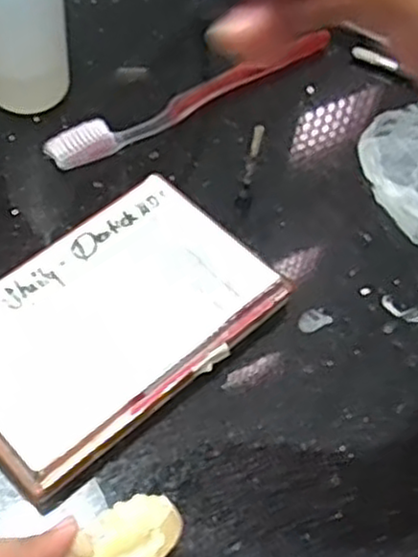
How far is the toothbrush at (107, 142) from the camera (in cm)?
41.1
